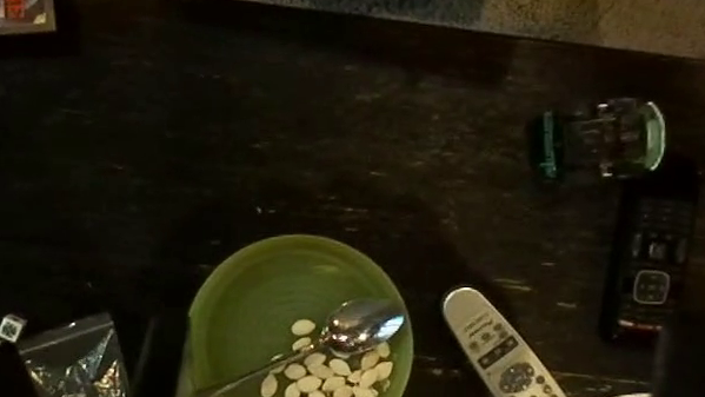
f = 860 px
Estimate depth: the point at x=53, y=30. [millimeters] 636mm
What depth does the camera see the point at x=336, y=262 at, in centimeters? 69.5cm
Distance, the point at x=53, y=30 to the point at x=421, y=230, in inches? 12.9in
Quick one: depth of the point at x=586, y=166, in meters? 0.691m
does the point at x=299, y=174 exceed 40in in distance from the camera no
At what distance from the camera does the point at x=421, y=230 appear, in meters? 0.711m
